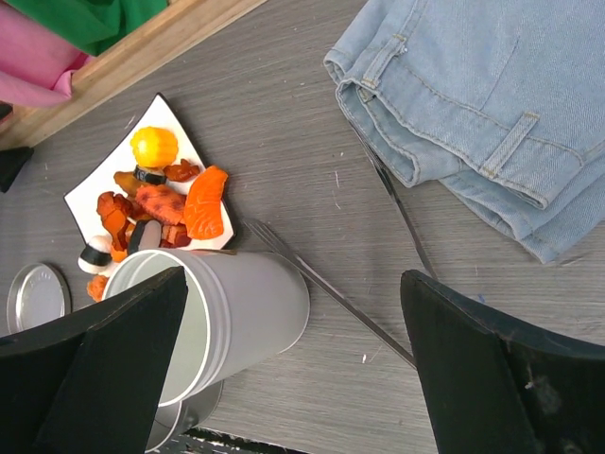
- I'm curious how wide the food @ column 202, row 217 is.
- 0.037 m.
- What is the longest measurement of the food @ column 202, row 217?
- 0.076 m.
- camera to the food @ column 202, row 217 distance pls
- 0.393 m.
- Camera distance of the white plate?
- 0.499 m.
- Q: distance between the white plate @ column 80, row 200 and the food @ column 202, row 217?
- 0.222 m.
